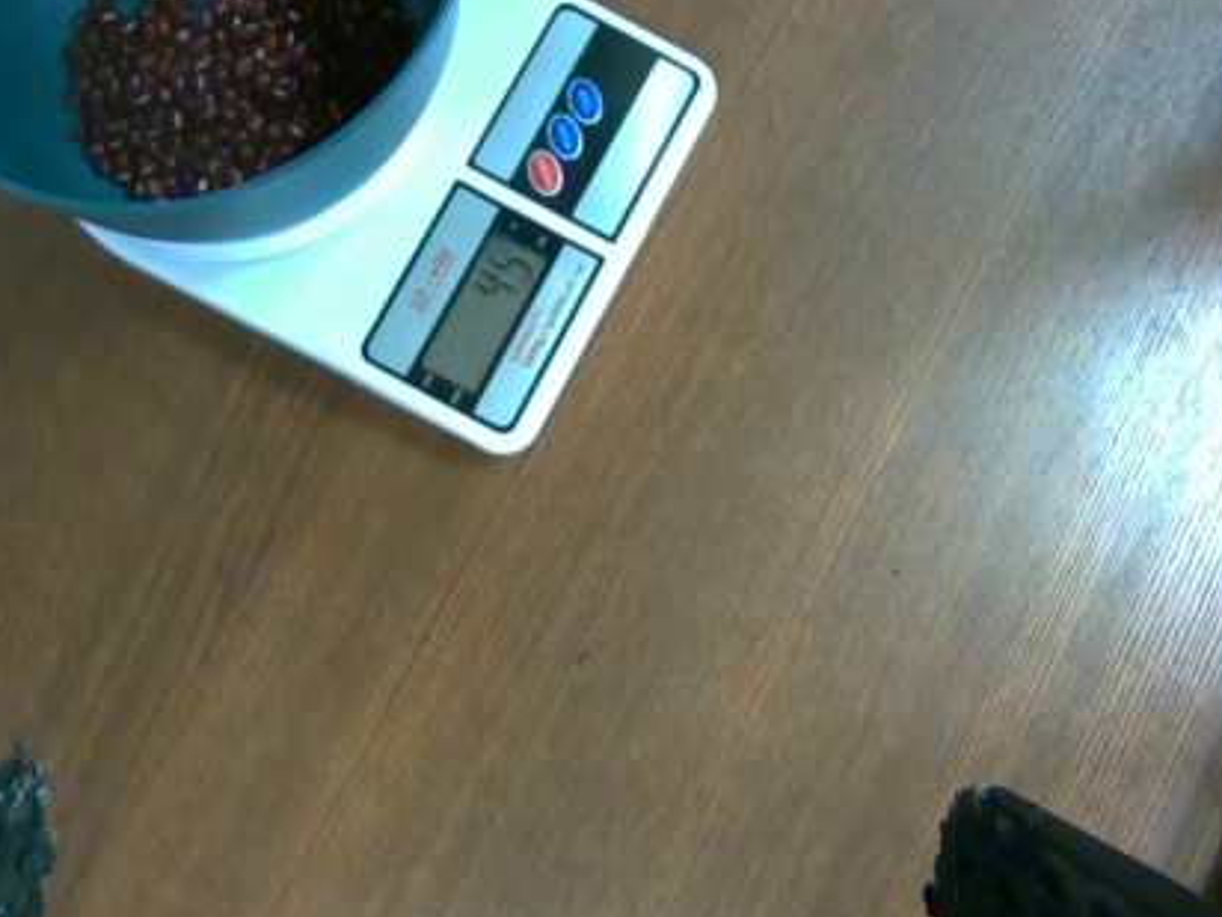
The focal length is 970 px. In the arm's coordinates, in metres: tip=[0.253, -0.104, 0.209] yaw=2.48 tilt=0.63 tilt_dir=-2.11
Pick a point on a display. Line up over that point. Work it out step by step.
Display: pixel (505, 274)
Where the gripper would land: (565, 710)
Error right in the picture ≈ -0.019 m
Error up in the picture ≈ 0.141 m
Picture right, in the arm's axes = (cos(yaw), sin(yaw)) = (cos(2.48), sin(2.48)) = (-0.789, 0.614)
Picture up, in the arm's axes = (-sin(yaw), cos(yaw)) = (-0.614, -0.789)
Move = error right · picture right + error up · picture up = -0.019 · (-0.789, 0.614) + 0.141 · (-0.614, -0.789) = (-0.072, -0.123) m
New position = tip + move = (0.253, -0.104) + (-0.072, -0.123) = (0.181, -0.227) m
Distance to move = √((-0.072)² + (-0.123)²) = 0.143 m
Lined up before the move (within 0.02 m)? 0.143 ≥ 0.02, so no
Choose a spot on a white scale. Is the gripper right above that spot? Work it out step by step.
White scale: pixel (579, 235)
Where the gripper would land: (565, 710)
Error right in the picture ≈ 0.006 m
Error up in the picture ≈ 0.155 m
Picture right, in the arm's axes = (cos(yaw), sin(yaw)) = (cos(2.48), sin(2.48)) = (-0.789, 0.614)
Picture up, in the arm's axes = (-sin(yaw), cos(yaw)) = (-0.614, -0.789)
Move = error right · picture right + error up · picture up = 0.006 · (-0.789, 0.614) + 0.155 · (-0.614, -0.789) = (-0.100, -0.119) m
New position = tip + move = (0.253, -0.104) + (-0.100, -0.119) = (0.153, -0.223) m
Distance to move = √((-0.100)² + (-0.119)²) = 0.155 m
Lined up (within 0.02 m)? 0.155 ≥ 0.02, so no
